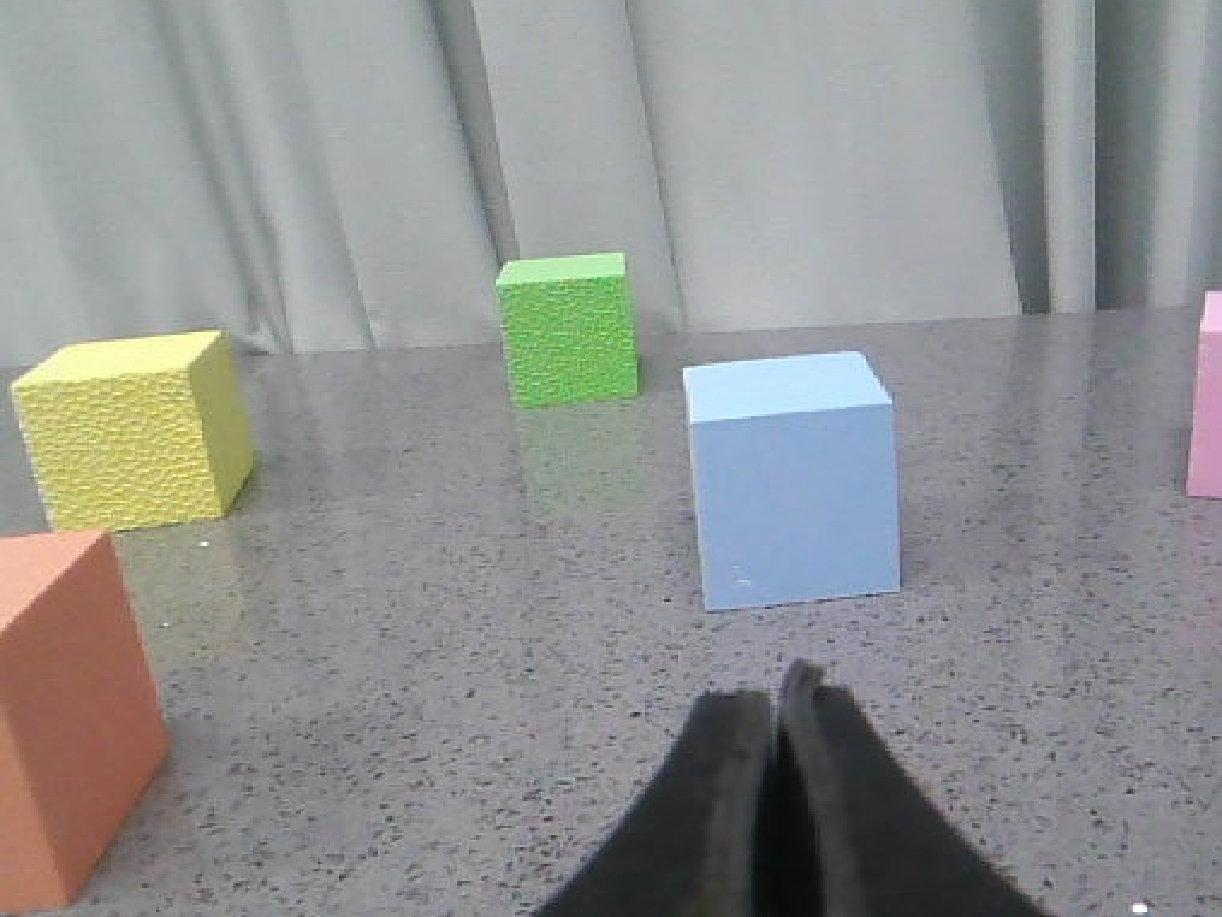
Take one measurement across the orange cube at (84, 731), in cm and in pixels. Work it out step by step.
True span ≈ 7.8 cm
Opposite edges: (84, 533), (84, 886)
Apparent span = 886 − 533 = 353 px
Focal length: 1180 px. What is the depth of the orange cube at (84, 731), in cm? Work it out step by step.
Depth = focal length × true span / apparent span = 1180 × 7.8 / 353 = 26.1 cm
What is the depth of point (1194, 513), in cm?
40.0
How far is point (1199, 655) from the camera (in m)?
0.313
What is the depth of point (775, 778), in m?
0.111
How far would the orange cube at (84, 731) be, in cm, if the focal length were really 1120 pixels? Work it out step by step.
Depth = focal length × true span / apparent span = 1120 × 7.8 / 353 = 24.7 cm
